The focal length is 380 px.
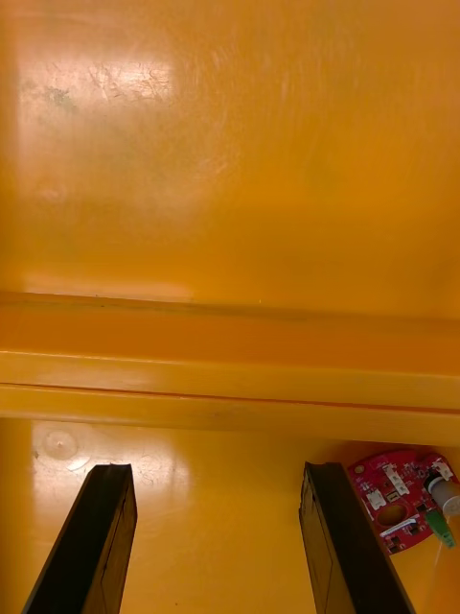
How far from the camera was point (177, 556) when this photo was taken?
253 mm

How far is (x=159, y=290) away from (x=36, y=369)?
0.254ft

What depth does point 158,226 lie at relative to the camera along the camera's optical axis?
198 millimetres

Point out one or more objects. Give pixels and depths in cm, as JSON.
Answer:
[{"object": "circuit board", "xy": [403, 499], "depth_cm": 23.1}]

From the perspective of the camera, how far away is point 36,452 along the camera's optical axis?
0.23m

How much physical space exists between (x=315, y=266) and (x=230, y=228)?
0.165ft

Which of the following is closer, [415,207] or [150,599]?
[415,207]

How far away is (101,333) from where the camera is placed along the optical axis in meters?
0.17

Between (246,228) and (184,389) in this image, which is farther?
(246,228)

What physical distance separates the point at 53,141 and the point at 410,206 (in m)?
0.19

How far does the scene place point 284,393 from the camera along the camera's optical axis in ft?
0.50

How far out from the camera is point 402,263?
203 millimetres

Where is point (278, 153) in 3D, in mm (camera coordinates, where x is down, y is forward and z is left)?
(-72, 189, -29)

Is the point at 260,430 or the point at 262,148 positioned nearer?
the point at 260,430

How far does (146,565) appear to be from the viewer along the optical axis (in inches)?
10.05

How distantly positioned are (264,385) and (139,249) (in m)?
0.10

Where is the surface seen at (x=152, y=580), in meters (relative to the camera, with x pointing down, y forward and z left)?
(0.197, 0.259, 0.047)

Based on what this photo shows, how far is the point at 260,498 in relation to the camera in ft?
0.79
